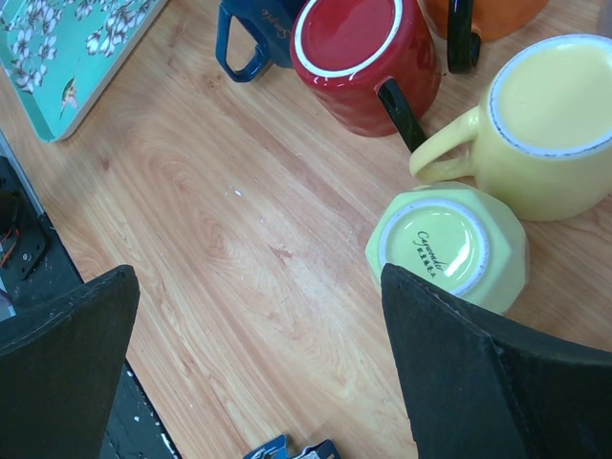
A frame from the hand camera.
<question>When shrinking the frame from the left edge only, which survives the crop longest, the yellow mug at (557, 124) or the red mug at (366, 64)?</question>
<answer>the yellow mug</answer>
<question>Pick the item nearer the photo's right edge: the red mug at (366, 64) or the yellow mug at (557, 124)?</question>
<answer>the yellow mug</answer>
